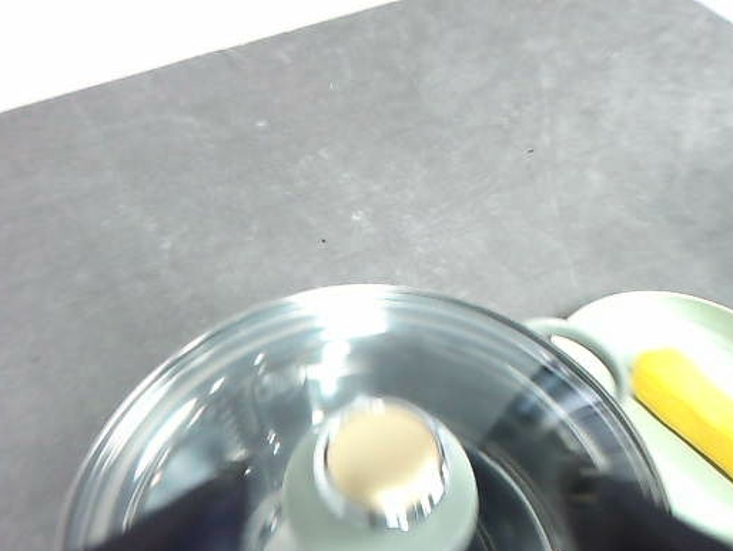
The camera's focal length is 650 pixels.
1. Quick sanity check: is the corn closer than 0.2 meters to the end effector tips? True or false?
false
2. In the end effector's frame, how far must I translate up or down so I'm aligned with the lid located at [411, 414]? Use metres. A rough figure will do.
down 0.03 meters
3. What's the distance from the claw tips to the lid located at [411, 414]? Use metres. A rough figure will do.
0.09 meters
